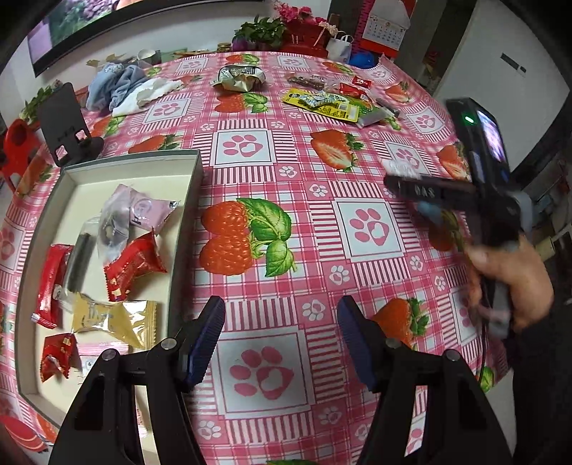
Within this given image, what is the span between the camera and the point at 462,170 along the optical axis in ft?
0.93

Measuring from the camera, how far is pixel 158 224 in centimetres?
17.2

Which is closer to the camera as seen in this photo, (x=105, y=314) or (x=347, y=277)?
(x=105, y=314)

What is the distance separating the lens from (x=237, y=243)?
19.1 centimetres

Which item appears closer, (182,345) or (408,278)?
(182,345)

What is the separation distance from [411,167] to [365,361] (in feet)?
1.01

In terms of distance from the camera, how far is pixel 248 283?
177mm

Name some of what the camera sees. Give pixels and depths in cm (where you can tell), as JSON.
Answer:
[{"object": "black phone stand", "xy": [68, 122]}, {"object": "grey tray", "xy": [186, 215], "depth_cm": 16.6}, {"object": "pink strawberry-print cloth", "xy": [286, 233], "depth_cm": 20.1}]

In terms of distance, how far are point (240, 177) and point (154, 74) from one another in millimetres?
449

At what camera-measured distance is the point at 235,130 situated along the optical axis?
0.846ft

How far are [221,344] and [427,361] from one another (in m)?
0.14

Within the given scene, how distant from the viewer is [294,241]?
198 millimetres

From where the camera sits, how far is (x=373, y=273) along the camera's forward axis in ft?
0.64

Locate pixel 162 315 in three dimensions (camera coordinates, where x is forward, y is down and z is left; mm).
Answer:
(151, 57, 95)

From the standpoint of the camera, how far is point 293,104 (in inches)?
11.77

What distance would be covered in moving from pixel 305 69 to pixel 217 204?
437mm

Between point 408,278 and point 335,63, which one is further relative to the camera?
point 335,63

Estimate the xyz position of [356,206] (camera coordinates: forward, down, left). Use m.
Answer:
(0.225, -0.041, -0.081)
